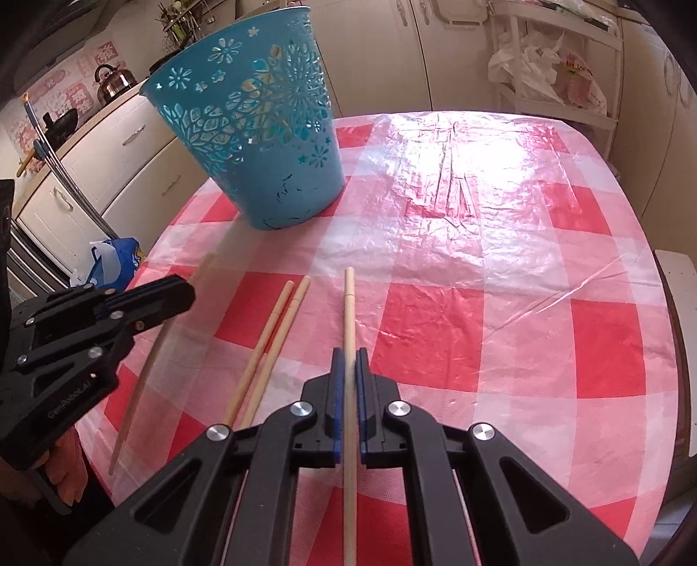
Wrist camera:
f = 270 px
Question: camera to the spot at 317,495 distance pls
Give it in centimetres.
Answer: 9.9 centimetres

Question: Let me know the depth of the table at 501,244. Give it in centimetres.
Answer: 14.7 centimetres

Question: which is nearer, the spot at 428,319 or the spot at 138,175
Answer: The spot at 428,319

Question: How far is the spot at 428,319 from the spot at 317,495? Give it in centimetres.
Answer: 10.6 centimetres

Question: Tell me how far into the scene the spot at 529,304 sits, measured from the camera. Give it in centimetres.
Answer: 12.2 centimetres

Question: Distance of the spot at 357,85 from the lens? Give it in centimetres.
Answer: 80.4 centimetres

